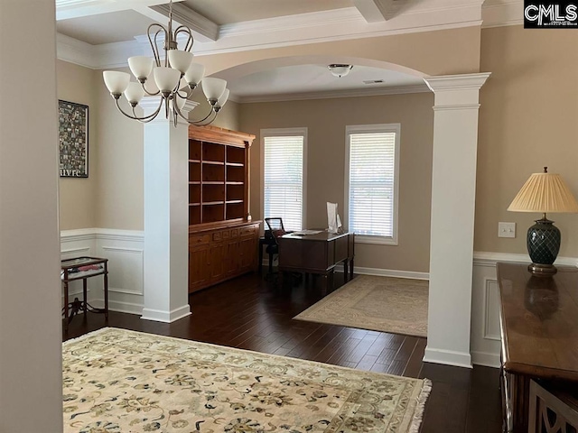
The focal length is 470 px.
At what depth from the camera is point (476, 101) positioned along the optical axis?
3.62 metres

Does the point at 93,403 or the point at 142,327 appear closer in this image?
the point at 93,403

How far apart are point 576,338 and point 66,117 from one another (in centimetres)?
488

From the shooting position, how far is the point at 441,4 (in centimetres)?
370

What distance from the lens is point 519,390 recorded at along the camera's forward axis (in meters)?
2.07

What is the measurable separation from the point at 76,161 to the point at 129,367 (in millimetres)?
2516

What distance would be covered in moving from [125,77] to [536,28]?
9.94 ft

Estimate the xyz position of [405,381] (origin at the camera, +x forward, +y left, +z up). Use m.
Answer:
(3.46, -0.85, -1.21)

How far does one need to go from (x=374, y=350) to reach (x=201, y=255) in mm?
3035

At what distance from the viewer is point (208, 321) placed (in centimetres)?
495

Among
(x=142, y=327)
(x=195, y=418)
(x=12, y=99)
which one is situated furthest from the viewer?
(x=142, y=327)

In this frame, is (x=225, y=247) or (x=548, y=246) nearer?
(x=548, y=246)

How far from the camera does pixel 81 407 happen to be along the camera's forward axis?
116 inches

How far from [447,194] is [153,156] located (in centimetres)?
292

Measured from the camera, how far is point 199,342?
4.24m

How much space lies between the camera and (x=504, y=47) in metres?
3.70

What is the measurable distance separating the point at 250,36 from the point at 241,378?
9.95 feet

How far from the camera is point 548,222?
330 cm

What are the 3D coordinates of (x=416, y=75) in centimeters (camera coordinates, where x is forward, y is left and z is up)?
(399, -108, 120)

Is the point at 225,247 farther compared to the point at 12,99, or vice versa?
the point at 225,247

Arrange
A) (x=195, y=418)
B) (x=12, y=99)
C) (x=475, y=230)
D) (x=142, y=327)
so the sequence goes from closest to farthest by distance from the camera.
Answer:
(x=12, y=99) → (x=195, y=418) → (x=475, y=230) → (x=142, y=327)

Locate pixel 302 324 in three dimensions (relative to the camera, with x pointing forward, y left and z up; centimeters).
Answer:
(493, -15, -113)

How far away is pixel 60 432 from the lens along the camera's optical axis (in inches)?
29.5
